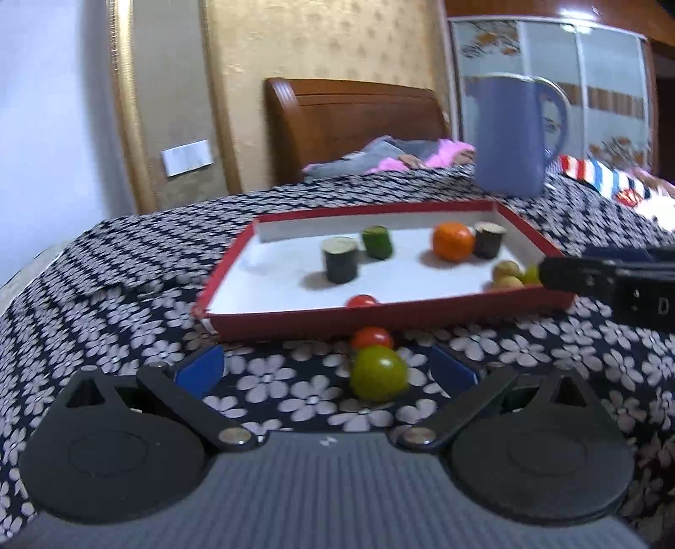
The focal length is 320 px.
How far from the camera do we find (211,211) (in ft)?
1.847

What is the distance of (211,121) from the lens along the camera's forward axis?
959 mm

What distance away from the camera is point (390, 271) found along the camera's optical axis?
0.300 m

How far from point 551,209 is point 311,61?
1.331 meters

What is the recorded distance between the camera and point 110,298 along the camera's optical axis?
1.025 feet

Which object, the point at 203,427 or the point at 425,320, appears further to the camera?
the point at 425,320

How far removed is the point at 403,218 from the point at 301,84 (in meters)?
1.147

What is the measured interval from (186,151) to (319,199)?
639 mm

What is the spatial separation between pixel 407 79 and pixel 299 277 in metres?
2.266

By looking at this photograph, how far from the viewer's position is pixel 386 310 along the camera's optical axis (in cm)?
20.7

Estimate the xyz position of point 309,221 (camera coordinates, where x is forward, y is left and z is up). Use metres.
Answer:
(0.377, 0.022, 0.057)

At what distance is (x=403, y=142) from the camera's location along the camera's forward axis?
170.3cm

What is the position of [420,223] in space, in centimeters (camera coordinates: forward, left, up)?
(37.2, -11.4, 5.7)

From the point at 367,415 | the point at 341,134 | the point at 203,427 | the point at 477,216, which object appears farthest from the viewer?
the point at 341,134

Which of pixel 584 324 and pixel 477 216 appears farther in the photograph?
pixel 477 216

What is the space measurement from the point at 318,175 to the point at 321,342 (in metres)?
1.040

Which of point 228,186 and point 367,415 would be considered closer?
point 367,415

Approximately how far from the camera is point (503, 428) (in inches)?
2.21

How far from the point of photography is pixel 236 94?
1.039m

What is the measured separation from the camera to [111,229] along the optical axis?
0.567 metres

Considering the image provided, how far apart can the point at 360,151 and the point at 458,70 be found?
2475 mm

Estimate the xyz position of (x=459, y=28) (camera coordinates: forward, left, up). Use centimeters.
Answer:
(251.2, -146.9, 268.0)

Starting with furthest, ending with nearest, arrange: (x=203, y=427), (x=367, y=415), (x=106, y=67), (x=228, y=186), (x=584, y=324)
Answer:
(x=228, y=186), (x=106, y=67), (x=584, y=324), (x=367, y=415), (x=203, y=427)
